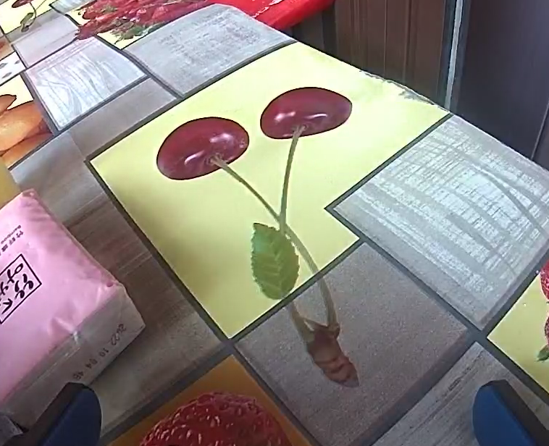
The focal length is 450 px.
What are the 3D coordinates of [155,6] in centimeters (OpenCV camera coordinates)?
(-9.0, -16.4, 30.1)

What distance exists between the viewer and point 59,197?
0.595 ft

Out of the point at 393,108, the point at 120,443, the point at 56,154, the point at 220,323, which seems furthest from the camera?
the point at 56,154

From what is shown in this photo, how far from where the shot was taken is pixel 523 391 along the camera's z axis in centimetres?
10.2

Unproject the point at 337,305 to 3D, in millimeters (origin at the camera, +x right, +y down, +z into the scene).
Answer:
(18, 24, 129)

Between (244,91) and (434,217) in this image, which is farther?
(244,91)

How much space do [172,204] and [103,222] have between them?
0.029m

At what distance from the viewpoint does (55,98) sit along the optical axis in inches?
9.42

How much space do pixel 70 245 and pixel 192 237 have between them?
1.75 inches

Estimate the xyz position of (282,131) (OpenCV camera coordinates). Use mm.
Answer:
(3, -38, 183)

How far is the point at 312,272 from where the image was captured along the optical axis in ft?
0.453

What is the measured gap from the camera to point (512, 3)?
330mm

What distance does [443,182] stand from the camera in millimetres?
151

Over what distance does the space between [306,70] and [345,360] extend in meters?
0.148

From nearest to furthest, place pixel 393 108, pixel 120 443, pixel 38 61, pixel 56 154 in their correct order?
pixel 120 443
pixel 393 108
pixel 56 154
pixel 38 61

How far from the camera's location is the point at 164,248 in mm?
153

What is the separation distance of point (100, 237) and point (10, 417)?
8.0cm

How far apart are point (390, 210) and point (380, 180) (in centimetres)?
1.4

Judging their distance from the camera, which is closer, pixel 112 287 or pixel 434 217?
pixel 112 287

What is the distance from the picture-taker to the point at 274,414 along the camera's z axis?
0.364 feet

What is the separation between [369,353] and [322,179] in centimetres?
6.9

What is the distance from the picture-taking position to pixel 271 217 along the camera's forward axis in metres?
0.154

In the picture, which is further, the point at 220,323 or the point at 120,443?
the point at 220,323
